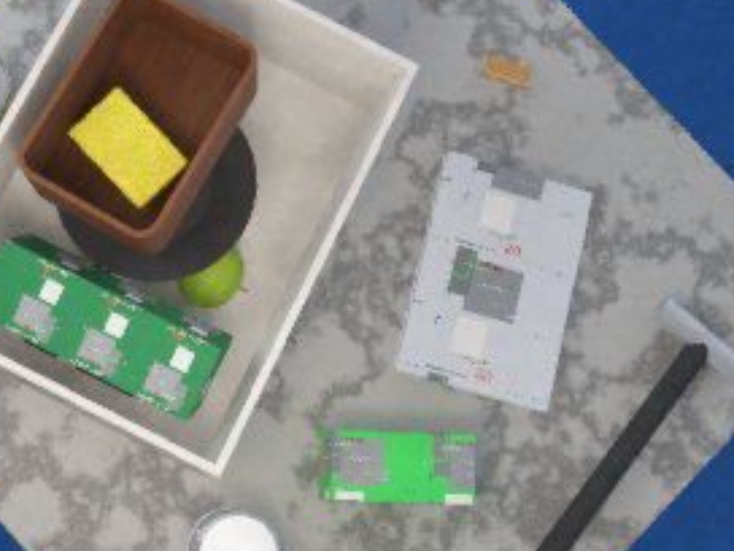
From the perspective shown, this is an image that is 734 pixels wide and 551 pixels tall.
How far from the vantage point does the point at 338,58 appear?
1291 millimetres

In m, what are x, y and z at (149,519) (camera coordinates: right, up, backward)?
(-0.203, -0.226, -1.309)

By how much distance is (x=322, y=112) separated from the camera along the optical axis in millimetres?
1391

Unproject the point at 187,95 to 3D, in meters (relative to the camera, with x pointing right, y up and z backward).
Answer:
(-0.166, 0.166, -1.271)

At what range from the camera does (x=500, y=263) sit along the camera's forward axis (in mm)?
1390

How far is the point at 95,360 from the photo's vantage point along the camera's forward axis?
1.185 m

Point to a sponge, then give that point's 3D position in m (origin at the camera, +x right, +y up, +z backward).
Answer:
[128,147], at (-0.212, 0.113, -1.220)

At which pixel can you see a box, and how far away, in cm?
[398,468], 129.5 cm

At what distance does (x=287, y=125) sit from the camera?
1.382 m

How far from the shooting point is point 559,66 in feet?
4.760

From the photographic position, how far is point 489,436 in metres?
1.383

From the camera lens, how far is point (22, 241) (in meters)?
1.200
